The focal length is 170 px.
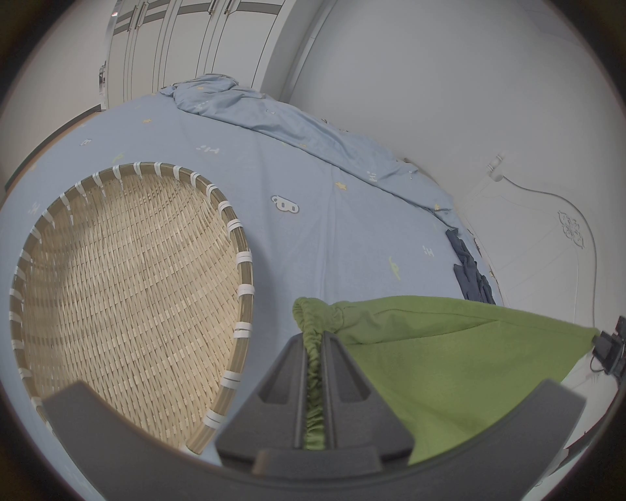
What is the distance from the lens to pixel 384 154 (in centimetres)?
62.0

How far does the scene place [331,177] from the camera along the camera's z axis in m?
0.418

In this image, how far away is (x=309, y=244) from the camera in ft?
0.839

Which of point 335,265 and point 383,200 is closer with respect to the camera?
point 335,265

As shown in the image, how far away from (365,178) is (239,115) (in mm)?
443

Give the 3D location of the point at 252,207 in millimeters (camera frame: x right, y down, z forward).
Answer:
(-96, -68, 251)

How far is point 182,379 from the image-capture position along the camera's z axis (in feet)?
0.332

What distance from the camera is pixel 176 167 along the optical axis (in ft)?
0.457

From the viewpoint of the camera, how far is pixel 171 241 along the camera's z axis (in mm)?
159

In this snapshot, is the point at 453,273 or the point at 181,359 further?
the point at 453,273

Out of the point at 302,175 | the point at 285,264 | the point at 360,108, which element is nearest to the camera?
the point at 285,264

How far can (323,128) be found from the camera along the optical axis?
478 millimetres

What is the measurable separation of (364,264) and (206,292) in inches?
9.34

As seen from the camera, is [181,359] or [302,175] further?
[302,175]

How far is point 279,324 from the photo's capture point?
0.172 meters

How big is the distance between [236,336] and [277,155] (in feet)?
1.342

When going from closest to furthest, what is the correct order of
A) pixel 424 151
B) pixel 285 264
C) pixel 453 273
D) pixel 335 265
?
pixel 285 264 → pixel 335 265 → pixel 453 273 → pixel 424 151

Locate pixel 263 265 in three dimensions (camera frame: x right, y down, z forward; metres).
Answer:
(-0.062, 0.019, 0.205)

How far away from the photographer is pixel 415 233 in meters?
0.445

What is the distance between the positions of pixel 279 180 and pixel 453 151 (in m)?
1.797

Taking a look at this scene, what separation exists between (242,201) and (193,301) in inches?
6.64

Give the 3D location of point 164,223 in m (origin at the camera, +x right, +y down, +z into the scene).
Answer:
(-0.179, -0.033, 0.159)

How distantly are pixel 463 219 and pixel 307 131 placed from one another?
1.174m
